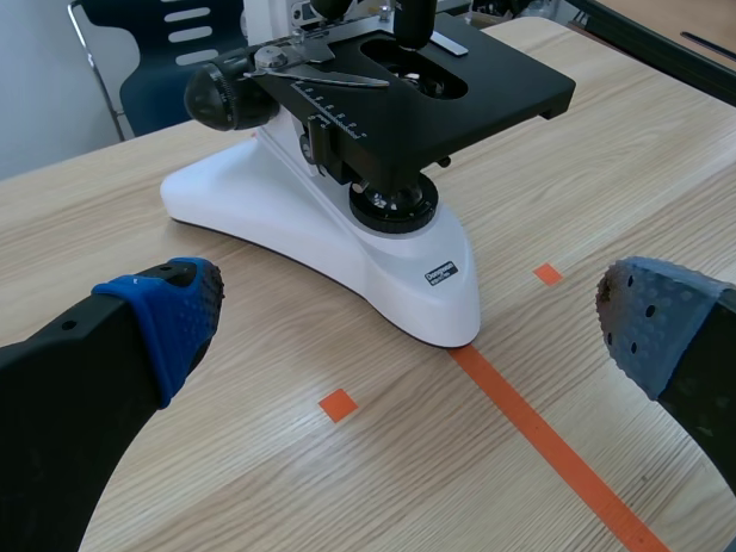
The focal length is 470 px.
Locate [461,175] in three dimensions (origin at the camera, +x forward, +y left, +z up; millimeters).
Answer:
(488, -97, 104)

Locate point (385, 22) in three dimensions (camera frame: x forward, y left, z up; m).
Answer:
(0.313, -0.012, 0.169)

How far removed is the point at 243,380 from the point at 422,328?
133mm

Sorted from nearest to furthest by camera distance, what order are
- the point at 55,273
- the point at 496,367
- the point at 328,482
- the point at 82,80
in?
the point at 328,482 < the point at 496,367 < the point at 55,273 < the point at 82,80

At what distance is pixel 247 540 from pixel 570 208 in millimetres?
400

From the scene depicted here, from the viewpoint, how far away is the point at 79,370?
0.073 m

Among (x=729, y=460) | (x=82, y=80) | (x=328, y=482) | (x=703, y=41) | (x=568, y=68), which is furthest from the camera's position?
(x=82, y=80)

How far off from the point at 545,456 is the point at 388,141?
0.745ft

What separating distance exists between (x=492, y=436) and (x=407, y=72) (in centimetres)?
24.4

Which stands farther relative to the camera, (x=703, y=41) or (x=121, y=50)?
(x=121, y=50)

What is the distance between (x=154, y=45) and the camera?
113.5 cm

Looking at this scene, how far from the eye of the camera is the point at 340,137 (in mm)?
239

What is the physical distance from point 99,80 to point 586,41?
36.57 inches

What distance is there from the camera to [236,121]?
32.4cm

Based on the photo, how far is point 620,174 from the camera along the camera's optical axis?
50.0 centimetres

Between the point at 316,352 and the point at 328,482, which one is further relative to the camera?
the point at 316,352

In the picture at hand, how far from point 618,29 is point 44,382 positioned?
1038mm

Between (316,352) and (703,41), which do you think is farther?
(703,41)

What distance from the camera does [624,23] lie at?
835 mm

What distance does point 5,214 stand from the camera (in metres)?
0.431

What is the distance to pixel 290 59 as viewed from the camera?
28.2 cm

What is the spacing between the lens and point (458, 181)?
482 millimetres

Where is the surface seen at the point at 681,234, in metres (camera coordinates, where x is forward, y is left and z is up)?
(0.445, -0.302, 0.040)
